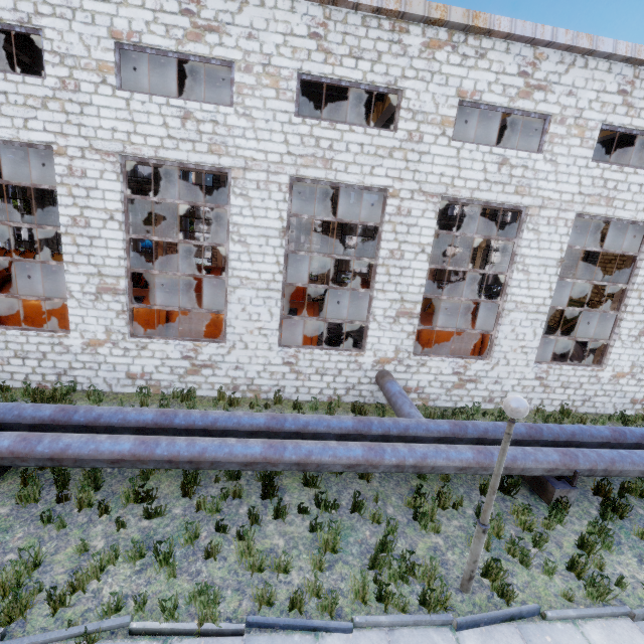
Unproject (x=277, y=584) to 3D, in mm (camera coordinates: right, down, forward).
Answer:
(-705, 4124, 5066)

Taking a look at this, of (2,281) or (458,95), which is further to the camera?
(2,281)

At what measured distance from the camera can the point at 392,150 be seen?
9.15 meters

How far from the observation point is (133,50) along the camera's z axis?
807cm

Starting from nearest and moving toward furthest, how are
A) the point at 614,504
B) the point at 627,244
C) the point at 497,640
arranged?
the point at 497,640 → the point at 614,504 → the point at 627,244

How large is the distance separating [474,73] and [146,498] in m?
13.0

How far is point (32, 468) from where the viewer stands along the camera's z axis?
682cm

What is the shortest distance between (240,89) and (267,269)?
185 inches

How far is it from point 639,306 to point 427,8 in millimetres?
11607

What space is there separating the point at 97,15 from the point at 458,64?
9.17 meters

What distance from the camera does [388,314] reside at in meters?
10.4

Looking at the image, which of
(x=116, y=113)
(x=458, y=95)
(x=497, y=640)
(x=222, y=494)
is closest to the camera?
(x=497, y=640)

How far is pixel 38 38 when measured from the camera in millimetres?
11414

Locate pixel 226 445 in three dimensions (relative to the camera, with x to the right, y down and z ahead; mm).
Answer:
(-1840, 2385, 6230)

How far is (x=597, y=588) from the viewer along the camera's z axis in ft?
17.3

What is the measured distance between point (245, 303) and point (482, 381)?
8.60 metres

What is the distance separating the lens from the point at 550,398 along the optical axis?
11.9 meters

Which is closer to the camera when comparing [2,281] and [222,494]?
[222,494]

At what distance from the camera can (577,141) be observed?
959 cm

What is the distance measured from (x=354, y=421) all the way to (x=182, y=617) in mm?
4464

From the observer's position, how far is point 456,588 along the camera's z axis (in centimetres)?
529

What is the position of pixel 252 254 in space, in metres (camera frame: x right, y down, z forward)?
(-2.06, -2.00, 9.49)

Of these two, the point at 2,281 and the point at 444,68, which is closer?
the point at 444,68
